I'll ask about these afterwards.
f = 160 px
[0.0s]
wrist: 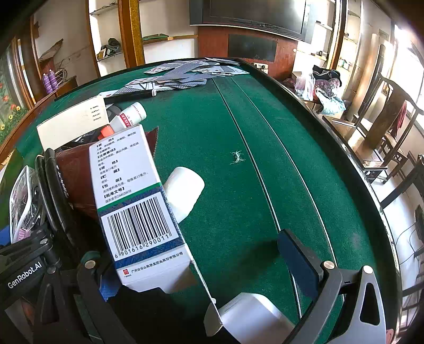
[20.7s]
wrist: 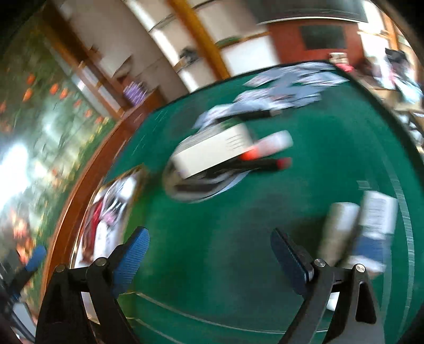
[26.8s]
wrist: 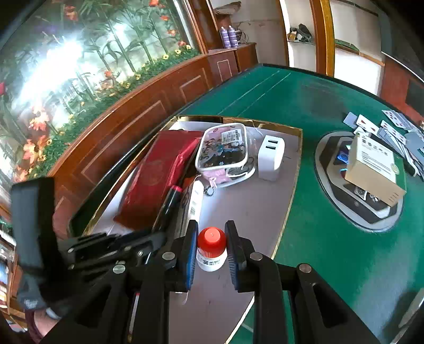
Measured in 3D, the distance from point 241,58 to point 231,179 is 1.45 meters.
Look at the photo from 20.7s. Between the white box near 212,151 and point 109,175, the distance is 0.47 meters.
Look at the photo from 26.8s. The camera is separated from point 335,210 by 0.16 meters.
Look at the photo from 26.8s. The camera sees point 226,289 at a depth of 0.14 meters.
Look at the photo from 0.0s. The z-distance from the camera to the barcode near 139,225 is 0.06 meters.
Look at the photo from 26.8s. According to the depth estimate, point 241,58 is 1.11 meters from the camera.
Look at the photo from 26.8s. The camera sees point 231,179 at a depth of 0.19 meters.
